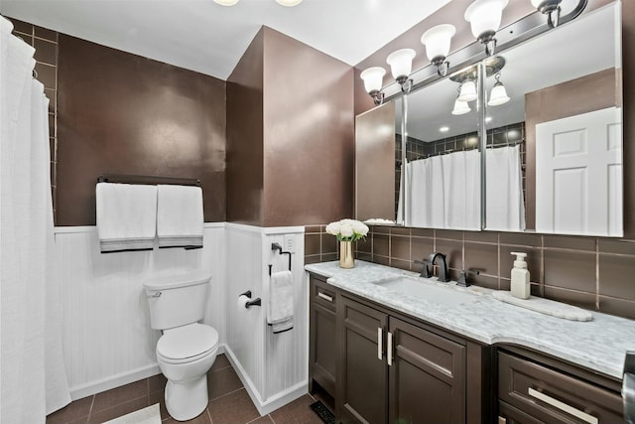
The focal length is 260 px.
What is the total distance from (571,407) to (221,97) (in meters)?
2.83

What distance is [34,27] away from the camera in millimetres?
1682

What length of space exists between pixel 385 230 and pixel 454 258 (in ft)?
1.76

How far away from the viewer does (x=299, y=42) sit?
1.86m

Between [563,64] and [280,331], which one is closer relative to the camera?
[563,64]

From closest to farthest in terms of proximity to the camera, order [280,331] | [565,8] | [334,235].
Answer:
[565,8] < [280,331] < [334,235]

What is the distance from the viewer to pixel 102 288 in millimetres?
1861

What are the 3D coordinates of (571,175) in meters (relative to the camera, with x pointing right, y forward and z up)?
(1.05, 1.06, 0.15)

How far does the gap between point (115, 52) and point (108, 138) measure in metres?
0.67

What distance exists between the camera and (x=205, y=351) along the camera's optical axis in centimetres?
162

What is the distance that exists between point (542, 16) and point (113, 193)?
2.62m

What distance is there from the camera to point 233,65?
2.14 metres

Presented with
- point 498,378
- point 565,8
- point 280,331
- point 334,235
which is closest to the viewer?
point 498,378

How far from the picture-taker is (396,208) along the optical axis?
5.92 feet

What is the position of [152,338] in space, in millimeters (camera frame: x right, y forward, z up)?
(-1310, 2027, -1000)

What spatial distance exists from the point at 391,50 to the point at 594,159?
1431 millimetres

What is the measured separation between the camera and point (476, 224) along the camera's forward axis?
4.47 feet

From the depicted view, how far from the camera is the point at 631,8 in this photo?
973 millimetres

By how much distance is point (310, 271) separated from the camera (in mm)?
1806

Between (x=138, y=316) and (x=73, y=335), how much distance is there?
37cm

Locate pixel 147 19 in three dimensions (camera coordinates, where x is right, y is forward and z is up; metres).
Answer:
(-1.10, 1.66, 1.25)

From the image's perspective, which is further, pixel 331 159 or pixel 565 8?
pixel 331 159

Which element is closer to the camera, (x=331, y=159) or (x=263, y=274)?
(x=263, y=274)
